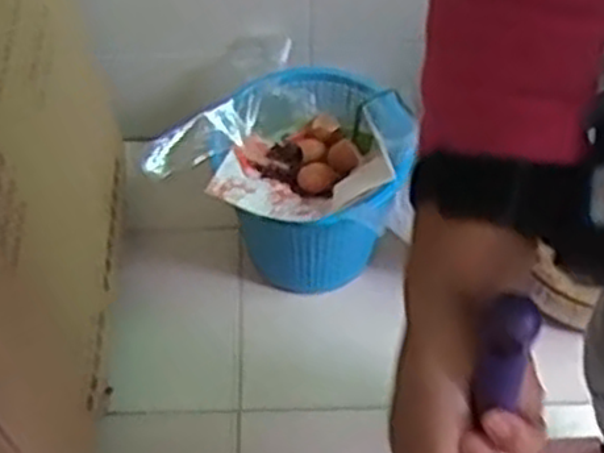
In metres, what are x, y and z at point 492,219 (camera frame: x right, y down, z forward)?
(0.082, -0.003, 0.403)

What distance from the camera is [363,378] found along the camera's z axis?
125.3 centimetres

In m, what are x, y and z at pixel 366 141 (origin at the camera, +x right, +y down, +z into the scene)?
(0.088, -0.116, 1.280)

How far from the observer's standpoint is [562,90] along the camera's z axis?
1.356 ft

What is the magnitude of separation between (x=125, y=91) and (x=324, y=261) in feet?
1.252

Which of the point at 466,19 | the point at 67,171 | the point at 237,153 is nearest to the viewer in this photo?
the point at 466,19

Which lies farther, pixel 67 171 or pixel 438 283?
pixel 67 171

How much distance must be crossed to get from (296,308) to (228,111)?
0.996 feet

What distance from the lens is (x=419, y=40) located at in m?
1.413

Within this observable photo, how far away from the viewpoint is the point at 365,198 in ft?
3.757

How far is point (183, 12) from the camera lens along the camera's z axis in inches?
52.44

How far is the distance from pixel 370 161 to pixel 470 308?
0.829 m

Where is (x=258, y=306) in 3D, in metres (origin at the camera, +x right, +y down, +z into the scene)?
(-0.063, 0.115, 1.332)

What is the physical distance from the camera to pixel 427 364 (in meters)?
0.414

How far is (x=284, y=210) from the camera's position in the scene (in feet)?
3.772

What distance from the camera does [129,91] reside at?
1.353m

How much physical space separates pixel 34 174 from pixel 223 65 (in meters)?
0.328

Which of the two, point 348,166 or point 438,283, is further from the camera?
point 348,166

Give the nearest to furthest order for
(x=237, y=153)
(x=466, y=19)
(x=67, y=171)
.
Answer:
(x=466, y=19) → (x=237, y=153) → (x=67, y=171)

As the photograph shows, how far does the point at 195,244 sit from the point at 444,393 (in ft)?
3.559

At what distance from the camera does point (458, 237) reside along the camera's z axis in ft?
1.354

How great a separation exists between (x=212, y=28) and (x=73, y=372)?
22.19 inches
